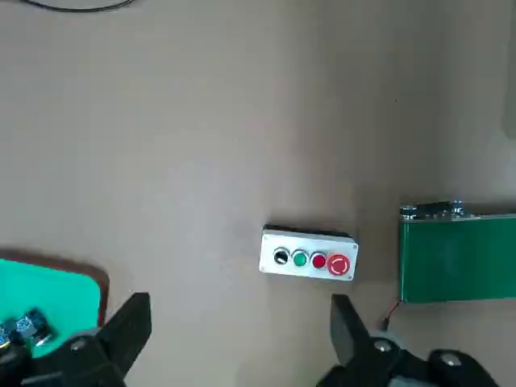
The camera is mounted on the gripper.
Query: In the frame, are the jaws right or left of the emergency-stop button @ 339,264?
Result: Left.
Query: Camera directions only: what left/right, up/down and forward/back move takes the emergency-stop button @ 339,264 to the control box @ 325,255? Roughly is fine.
Result: Left by 23 millimetres; up by 12 millimetres; forward by 9 millimetres.
Query: Which way, right or left, must a person slide the green button @ 300,257 in this image to put it in line with the gripper?
Result: Left.
Query: After the gripper moves 530 millimetres in its pointing direction, are the fingertips beyond the point level with the green button @ 300,257?
Result: Yes.
